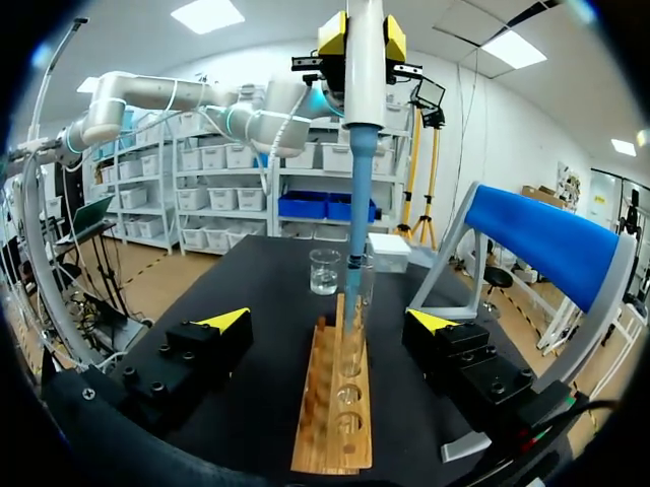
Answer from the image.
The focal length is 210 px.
Say how far pixel (511, 195) is from pixel (230, 105). Give it in centimeters. Answer in JSON.
Answer:
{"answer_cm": 73.7}
For this image, determine the depth of pixel (488, 259). Give it in centimeters. Answer in JSON.
Answer:
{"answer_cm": 182.9}
How far does pixel (311, 169) lie from the point of view of this shot (centimeters)? Answer in JSON.
Answer:
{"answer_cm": 177.7}
nearer the camera? pixel (354, 177) or pixel (325, 304)
Answer in JSON.
Answer:
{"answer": "pixel (354, 177)"}
Say which is more distant from the camera: pixel (260, 199) or pixel (511, 195). Answer in JSON.
Answer:
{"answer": "pixel (260, 199)"}
